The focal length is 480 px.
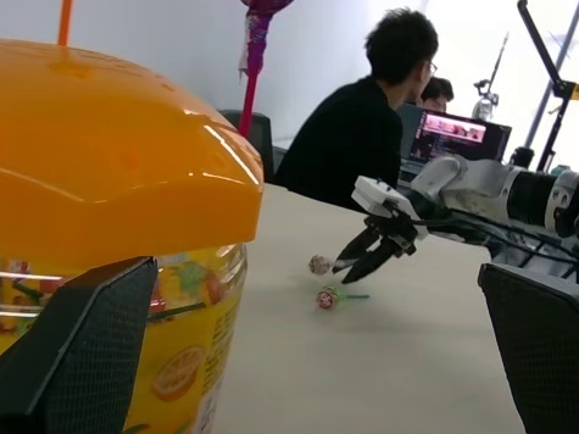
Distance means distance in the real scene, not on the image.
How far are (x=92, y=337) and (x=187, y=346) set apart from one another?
80 mm

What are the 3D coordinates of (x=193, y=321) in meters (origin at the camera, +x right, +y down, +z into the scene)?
(-0.029, 0.031, 0.142)

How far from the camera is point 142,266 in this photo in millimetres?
91

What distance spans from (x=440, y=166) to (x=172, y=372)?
0.465 m

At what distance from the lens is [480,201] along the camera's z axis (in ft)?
1.643

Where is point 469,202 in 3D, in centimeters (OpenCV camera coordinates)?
(19.0, -1.4, 51.2)

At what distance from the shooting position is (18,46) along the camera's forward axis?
137 millimetres

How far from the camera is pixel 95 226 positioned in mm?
105

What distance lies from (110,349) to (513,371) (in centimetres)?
7.0

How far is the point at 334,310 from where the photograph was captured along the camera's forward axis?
502 mm

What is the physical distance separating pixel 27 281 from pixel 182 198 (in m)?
0.040

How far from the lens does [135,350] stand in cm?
8.8

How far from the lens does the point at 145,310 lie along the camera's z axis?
0.092 metres

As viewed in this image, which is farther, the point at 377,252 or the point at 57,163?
the point at 377,252

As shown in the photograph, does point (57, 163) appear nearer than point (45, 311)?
No

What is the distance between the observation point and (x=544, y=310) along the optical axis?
0.253 ft

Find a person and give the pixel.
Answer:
[363,121]

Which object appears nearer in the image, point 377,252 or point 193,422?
point 193,422
